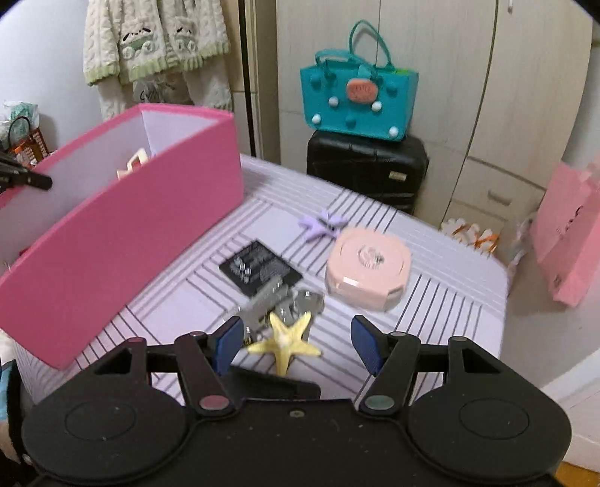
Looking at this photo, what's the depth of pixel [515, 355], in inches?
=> approx. 24.5 inches
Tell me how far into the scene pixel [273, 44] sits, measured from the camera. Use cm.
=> approx. 94.1 centimeters
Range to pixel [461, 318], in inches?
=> approx. 8.8 inches
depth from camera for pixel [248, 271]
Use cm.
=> approx. 25.1 centimeters
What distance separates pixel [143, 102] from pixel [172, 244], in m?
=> approx. 1.442 meters
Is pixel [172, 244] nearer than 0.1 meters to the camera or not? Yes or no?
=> no
